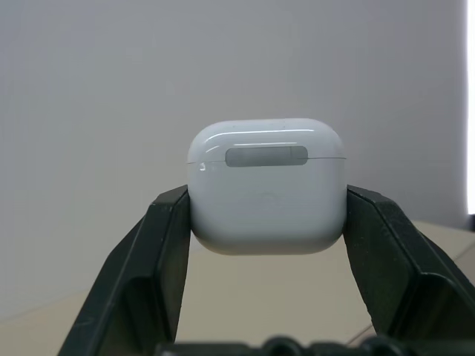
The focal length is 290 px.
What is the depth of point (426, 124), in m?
0.837
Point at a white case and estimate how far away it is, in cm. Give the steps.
Location: (268, 185)
Edges: (188, 190), (345, 184)
Span in the image = √((345 - 188)² + (190 - 184)²) = 157 px
Real span ≈ 4.7 cm
Distance = focal length × real span / span in the image = 290 × 4.7 / 157 = 8.7 cm
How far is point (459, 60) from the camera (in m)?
0.831
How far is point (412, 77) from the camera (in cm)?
81.0
